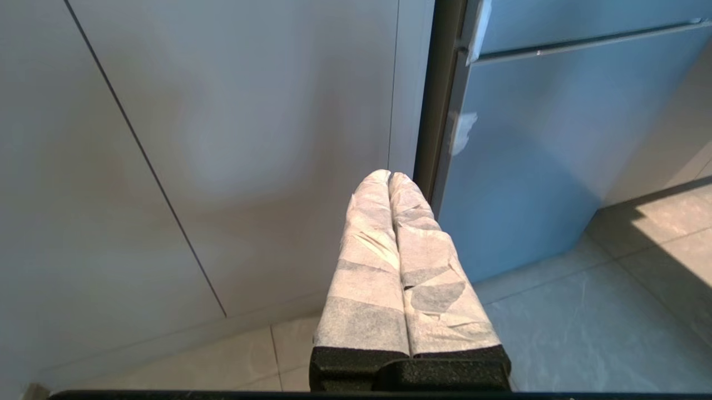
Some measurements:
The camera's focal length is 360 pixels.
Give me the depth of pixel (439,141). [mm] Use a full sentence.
Judging by eye, pixel (439,141) is 788 mm from the camera.
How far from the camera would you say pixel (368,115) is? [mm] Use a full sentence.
The camera sees pixel (368,115) at a depth of 724 mm.
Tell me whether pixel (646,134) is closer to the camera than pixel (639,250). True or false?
True
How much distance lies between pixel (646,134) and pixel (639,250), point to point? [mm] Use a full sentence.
The 3D distance between pixel (646,134) and pixel (639,250) comes to 579 mm.
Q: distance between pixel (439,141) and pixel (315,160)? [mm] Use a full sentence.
The distance from pixel (439,141) to pixel (315,160) is 269 mm.
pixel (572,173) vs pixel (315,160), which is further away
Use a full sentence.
Of pixel (572,173) and pixel (315,160), the more remote from the camera is pixel (572,173).
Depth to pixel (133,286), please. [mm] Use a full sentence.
Pixel (133,286) has a depth from the camera of 821 mm.
